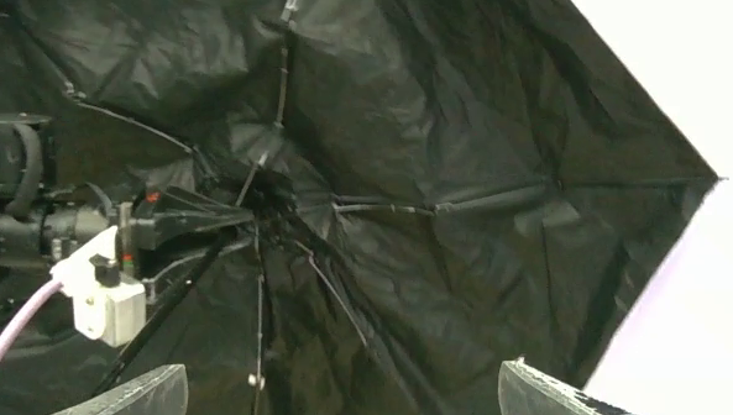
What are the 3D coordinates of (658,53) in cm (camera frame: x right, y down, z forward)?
(27.0, -14.2, 50.7)

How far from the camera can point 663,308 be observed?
1.803 feet

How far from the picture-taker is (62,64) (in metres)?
0.599

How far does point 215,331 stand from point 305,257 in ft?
0.489

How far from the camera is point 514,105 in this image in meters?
0.565

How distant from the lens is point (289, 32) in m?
0.550

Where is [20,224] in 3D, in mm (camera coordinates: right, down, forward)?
(-267, 13, 401)

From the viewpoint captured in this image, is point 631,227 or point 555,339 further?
point 555,339

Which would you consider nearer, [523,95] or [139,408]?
[139,408]

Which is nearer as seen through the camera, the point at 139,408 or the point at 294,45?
the point at 139,408

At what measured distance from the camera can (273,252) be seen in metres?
0.632

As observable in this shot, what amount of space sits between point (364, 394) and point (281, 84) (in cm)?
37.2

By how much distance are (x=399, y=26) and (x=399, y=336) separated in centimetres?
33.8

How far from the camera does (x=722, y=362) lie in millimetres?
511

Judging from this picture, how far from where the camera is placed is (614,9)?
1.713 feet

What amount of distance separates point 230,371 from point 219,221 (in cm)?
25.9

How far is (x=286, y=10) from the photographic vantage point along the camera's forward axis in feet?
1.799

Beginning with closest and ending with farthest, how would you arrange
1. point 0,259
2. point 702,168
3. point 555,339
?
point 0,259, point 702,168, point 555,339

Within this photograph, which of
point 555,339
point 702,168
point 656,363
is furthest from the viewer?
point 555,339

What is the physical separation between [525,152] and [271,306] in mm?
343

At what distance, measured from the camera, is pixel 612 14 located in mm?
525

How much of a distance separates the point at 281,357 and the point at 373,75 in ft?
1.169

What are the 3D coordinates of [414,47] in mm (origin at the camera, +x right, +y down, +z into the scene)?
(48, -161, 547)
